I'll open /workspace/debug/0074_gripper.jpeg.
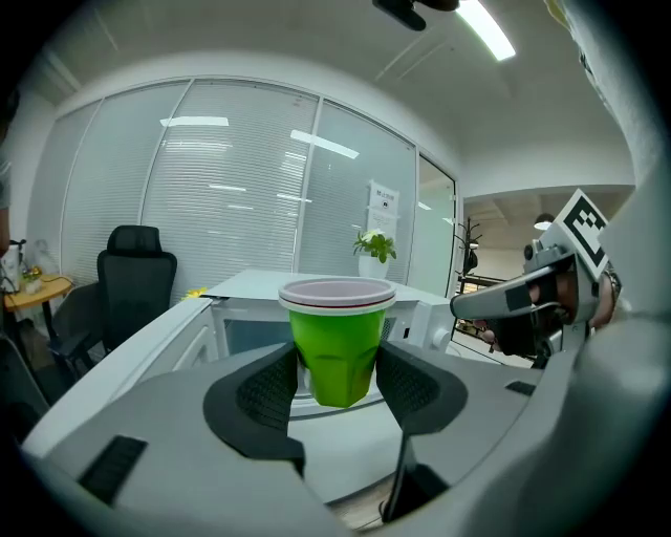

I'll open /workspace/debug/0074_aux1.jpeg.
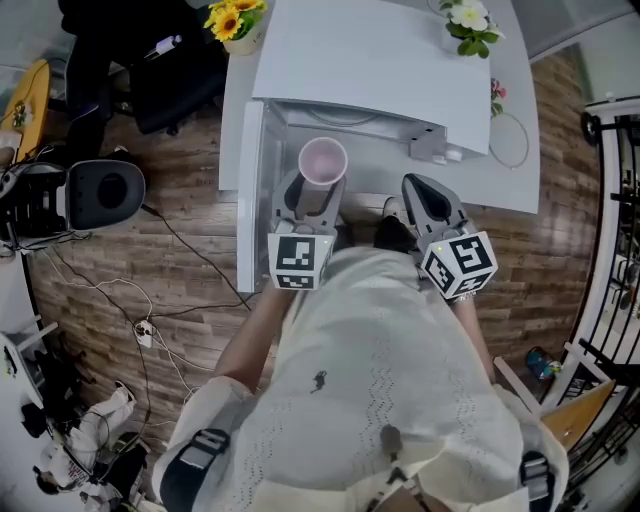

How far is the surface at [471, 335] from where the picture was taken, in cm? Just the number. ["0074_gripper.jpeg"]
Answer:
200
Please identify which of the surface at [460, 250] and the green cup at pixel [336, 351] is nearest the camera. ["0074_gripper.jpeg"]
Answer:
green cup at pixel [336, 351]
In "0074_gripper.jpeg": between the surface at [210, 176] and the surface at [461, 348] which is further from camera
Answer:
surface at [210, 176]
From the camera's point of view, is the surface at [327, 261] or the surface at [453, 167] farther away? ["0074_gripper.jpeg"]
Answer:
surface at [453, 167]
